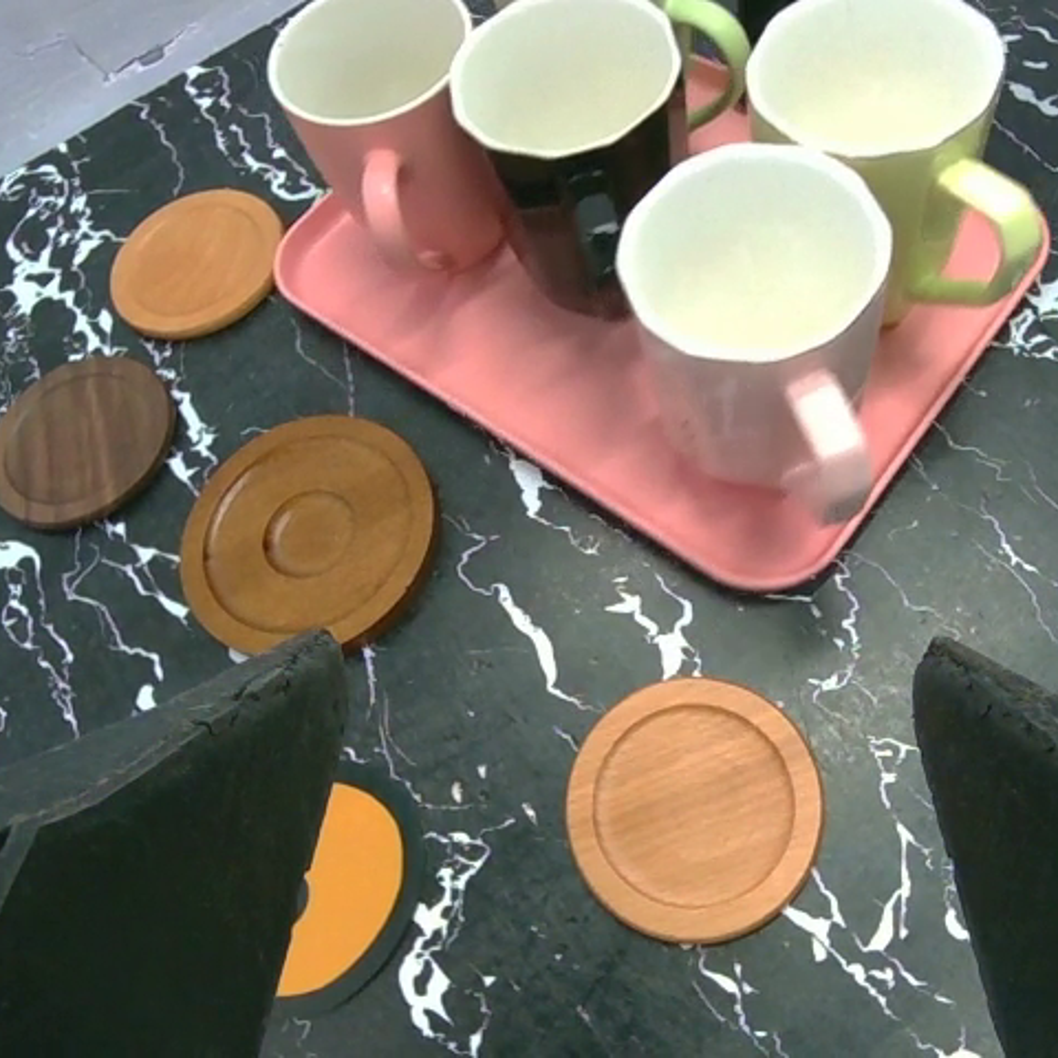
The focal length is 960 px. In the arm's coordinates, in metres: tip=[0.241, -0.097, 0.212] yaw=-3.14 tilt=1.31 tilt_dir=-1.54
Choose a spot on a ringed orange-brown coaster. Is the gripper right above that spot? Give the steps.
Ringed orange-brown coaster: pixel (695, 781)
Spot straight below the gripper: (699, 830)
Gap right in the image ≈ -0.001 m
Gap up in the image ≈ 0.017 m
Image right, in the arm's axes = (cos(yaw), sin(yaw)) = (cos(-3.14), sin(-3.14)) = (-1.000, -0.002)
Image up, in the arm's axes = (-sin(yaw), cos(yaw)) = (0.002, -1.000)
Move = gap right × image right + gap up × image up = -0.001 × (-1.000, -0.002) + 0.017 × (0.002, -1.000) = (0.001, -0.017) m
Target = tip + move = (0.241, -0.097) + (0.001, -0.017) = (0.242, -0.114) m
Length of the move = √(0.001² + (-0.017)²) = 0.017 m
Lined up (within 0.02 m)? 0.017 < 0.02, so yes
